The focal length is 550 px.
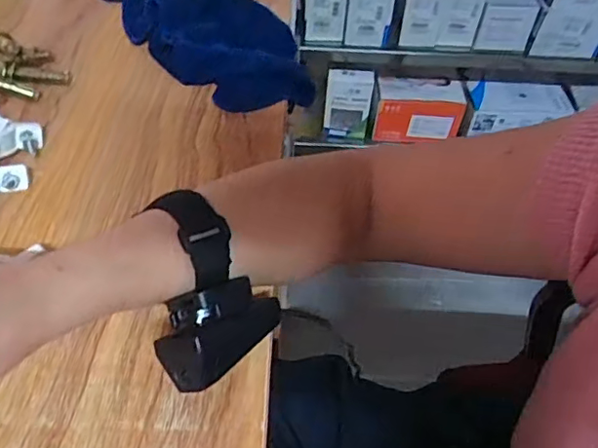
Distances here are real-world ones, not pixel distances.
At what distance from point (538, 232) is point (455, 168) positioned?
0.061 m

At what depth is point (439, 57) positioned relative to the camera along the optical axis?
968 millimetres

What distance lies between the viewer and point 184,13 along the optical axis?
0.499m

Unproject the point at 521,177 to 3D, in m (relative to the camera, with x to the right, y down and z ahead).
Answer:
(0.118, -0.025, 0.293)

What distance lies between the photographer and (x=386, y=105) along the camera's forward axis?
1037 mm

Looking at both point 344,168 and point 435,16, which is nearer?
point 344,168

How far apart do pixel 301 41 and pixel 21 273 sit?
2.565 feet

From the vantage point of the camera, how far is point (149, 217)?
284 mm

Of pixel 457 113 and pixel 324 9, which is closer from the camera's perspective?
pixel 324 9

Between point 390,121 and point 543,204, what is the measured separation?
2.662 feet

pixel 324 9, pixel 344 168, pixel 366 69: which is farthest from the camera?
pixel 366 69

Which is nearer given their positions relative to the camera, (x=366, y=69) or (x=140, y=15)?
(x=140, y=15)

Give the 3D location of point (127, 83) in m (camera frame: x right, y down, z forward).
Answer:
(-0.150, -0.123, 0.483)

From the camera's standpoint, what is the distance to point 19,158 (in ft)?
1.362

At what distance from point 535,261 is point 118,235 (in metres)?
0.222

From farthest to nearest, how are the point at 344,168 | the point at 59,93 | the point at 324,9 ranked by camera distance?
1. the point at 324,9
2. the point at 59,93
3. the point at 344,168

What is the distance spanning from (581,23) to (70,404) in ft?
3.071

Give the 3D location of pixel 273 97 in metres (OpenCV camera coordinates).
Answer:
(-0.023, -0.114, 0.499)

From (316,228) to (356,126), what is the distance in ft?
2.552

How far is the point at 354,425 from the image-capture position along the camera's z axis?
58.9 cm

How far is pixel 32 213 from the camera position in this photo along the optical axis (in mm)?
381

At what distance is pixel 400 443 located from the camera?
57.7 cm

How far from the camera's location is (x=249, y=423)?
29.8cm
